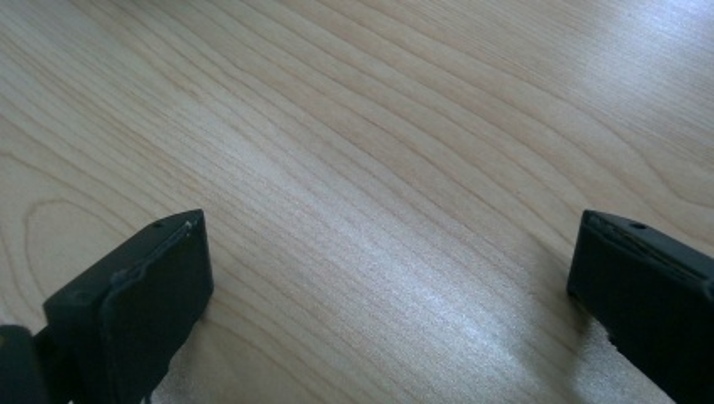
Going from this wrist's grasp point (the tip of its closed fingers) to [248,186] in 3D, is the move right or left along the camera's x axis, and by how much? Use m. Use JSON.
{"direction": "left", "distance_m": 0.042}

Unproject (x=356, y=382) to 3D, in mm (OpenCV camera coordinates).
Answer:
(0, 43, 87)

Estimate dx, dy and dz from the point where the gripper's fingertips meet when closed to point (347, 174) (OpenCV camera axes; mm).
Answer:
(-11, -15, 0)

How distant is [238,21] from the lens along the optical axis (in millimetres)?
144

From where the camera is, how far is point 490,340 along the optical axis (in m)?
0.09

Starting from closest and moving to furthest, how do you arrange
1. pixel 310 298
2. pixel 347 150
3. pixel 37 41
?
pixel 310 298
pixel 347 150
pixel 37 41

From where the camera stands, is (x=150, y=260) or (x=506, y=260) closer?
(x=150, y=260)

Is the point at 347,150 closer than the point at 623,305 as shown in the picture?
No

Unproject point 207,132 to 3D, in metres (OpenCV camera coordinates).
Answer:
(-0.049, -0.023, 0.120)

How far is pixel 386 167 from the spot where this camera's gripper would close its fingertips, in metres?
0.02

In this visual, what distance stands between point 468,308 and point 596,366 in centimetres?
3.3

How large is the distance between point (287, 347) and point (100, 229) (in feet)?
0.21

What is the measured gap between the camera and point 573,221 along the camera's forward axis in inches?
4.14

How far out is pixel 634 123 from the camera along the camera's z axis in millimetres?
121

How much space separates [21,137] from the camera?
4.71 inches

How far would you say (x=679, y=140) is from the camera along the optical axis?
0.12 metres

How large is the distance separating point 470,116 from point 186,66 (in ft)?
0.34

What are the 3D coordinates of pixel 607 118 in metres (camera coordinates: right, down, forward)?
(0.084, -0.028, 0.122)

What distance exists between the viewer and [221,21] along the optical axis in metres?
0.14

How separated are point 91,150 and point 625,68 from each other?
0.611 feet

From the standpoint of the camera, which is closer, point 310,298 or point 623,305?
point 623,305

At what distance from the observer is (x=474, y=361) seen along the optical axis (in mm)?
89

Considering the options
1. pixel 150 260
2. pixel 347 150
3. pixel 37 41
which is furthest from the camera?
pixel 37 41

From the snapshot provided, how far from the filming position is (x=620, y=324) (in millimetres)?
70

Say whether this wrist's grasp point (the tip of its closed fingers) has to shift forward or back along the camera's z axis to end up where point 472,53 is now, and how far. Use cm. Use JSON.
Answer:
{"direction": "forward", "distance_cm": 2.3}

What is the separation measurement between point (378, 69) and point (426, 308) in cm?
8.4

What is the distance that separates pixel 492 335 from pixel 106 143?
0.425 feet
